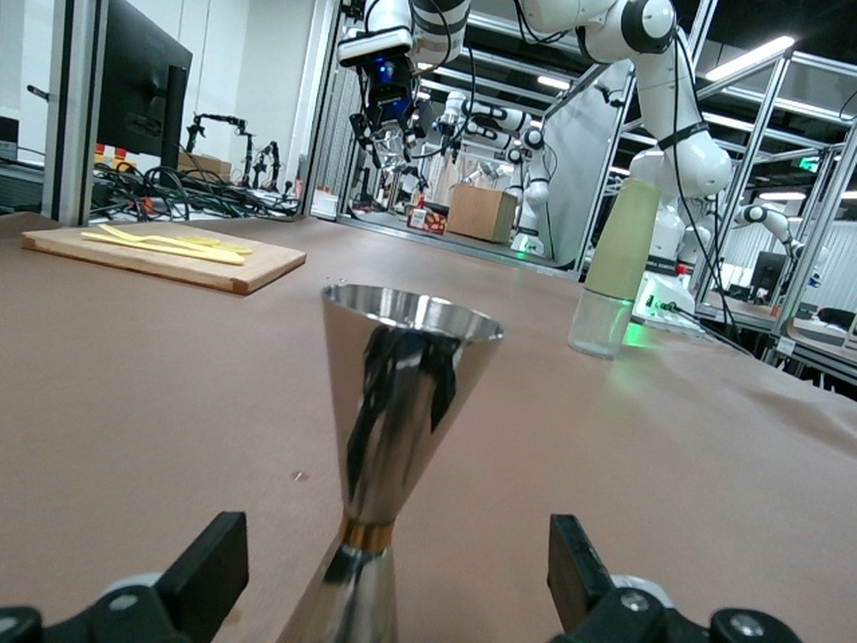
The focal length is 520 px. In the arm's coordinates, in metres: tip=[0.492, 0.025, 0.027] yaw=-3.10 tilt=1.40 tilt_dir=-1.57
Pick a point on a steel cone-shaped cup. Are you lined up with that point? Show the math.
Steel cone-shaped cup: at (409, 354)
Going straight down, the gripper lands at: (401, 523)
Offset right in the picture ≈ -0.010 m
Offset up in the picture ≈ -0.038 m (measured parallel to the ground, though from here the point appears above the landing spot)
Picture right, in the arm's axes = (cos(yaw), sin(yaw)) = (cos(-3.10), sin(-3.10)) = (-0.999, -0.042)
Picture up, in the arm's axes = (-sin(yaw), cos(yaw)) = (0.042, -0.999)
Move = offset right · picture right + offset up · picture up = -0.010 · (-0.999, -0.042) + (-0.038) · (0.042, -0.999) = (0.008, 0.038) m
New position = tip + move = (0.492, 0.025) + (0.008, 0.038) = (0.500, 0.063) m
Length of the move = √(0.008² + 0.038²) = 0.039 m
Lined up (within 0.02 m)? 0.039 ≥ 0.02, so no
